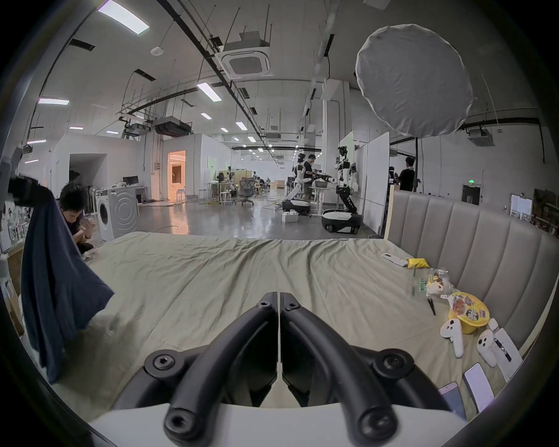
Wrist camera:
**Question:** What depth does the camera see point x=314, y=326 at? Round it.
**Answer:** 7 cm

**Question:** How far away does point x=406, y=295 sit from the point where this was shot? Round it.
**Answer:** 44 cm

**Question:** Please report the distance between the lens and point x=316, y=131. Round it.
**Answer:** 643 cm

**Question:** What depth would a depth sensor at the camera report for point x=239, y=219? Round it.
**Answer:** 369 cm

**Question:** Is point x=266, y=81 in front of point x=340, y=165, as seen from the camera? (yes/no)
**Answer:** no

